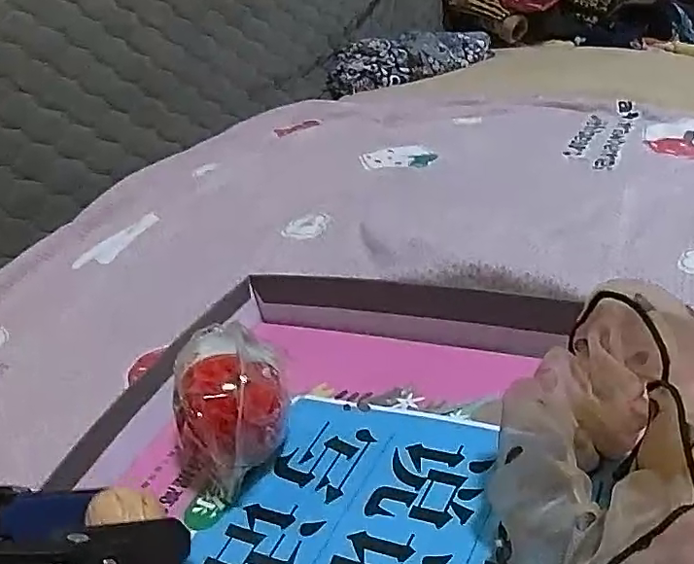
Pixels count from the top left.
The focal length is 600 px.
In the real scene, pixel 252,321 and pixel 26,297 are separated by 282 mm, point to point.
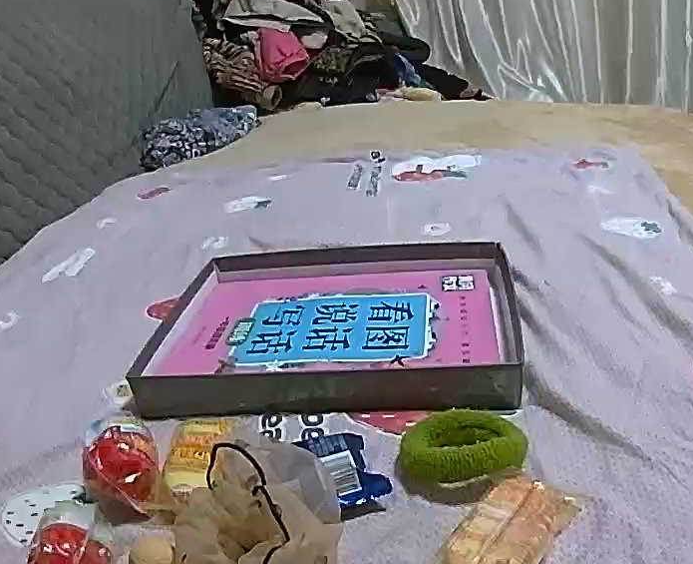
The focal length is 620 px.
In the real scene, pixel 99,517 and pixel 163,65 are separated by 1515 mm, point to point.
